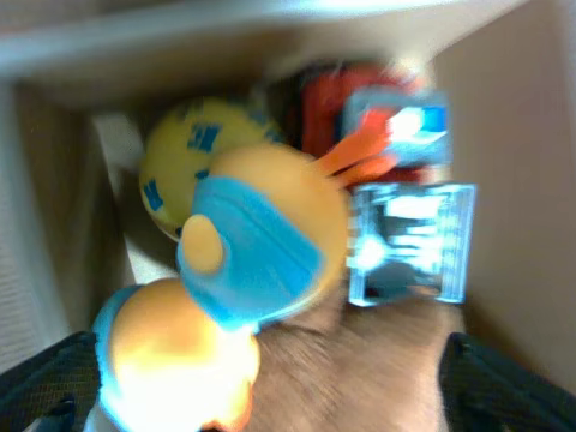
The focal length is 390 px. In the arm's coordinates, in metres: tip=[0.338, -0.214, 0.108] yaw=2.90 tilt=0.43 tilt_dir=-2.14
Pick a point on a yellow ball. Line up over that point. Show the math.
Yellow ball: at (211, 125)
Going straight down, the gripper lands at: (251, 326)
Offset right in the image ~ -0.012 m
Offset up in the image ~ 0.064 m
Image right, in the arm's axes = (cos(yaw), sin(yaw)) = (cos(2.90), sin(2.90)) = (-0.971, 0.239)
Image up, in the arm's axes = (-sin(yaw), cos(yaw)) = (-0.239, -0.971)
Move = offset right * image right + offset up * image up = -0.012 * (-0.971, 0.239) + 0.064 * (-0.239, -0.971) = (-0.004, -0.065) m
New position = tip + move = (0.338, -0.214) + (-0.004, -0.065) = (0.334, -0.279) m
Length of the move = sqrt((-0.004)**2 + (-0.065)**2) = 0.065 m
Lined up before moving (within 0.02 m)? 0.065 >= 0.02, so no
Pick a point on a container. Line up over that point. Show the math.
Container: at (505, 52)
Going straight down, the gripper lands at: (251, 326)
Offset right in the image ~ 0.105 m
Offset up in the image ~ 0.097 m
Image right, in the arm's axes = (cos(yaw), sin(yaw)) = (cos(2.90), sin(2.90)) = (-0.971, 0.239)
Image up, in the arm's axes = (-sin(yaw), cos(yaw)) = (-0.239, -0.971)
Move = offset right * image right + offset up * image up = 0.105 * (-0.971, 0.239) + 0.097 * (-0.239, -0.971) = (-0.125, -0.069) m
New position = tip + move = (0.338, -0.214) + (-0.125, -0.069) = (0.213, -0.283) m
Length of the move = sqrt((-0.125)**2 + (-0.069)**2) = 0.143 m
Lined up before moving (within 0.02 m)? 0.143 >= 0.02, so no
